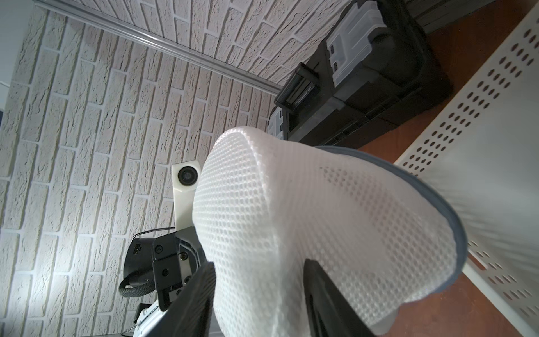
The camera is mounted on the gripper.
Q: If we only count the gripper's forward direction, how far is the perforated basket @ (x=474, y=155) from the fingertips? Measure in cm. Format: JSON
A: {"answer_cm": 21.1}
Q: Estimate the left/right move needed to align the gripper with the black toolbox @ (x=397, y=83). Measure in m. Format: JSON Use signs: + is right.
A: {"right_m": 0.224}
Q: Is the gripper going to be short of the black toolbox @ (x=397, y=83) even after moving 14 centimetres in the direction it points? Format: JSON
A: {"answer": true}
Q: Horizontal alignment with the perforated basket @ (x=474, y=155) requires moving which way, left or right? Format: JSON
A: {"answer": "right"}
